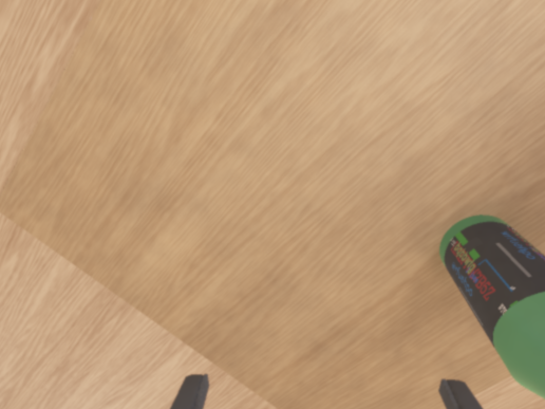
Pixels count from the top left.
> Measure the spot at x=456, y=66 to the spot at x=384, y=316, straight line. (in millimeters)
~248 mm
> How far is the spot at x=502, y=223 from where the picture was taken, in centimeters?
~28 cm
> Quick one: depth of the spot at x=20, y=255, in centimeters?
~122 cm
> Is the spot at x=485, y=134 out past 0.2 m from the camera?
yes
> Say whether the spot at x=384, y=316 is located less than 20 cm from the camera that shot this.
no
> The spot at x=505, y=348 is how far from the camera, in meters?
~0.20 m
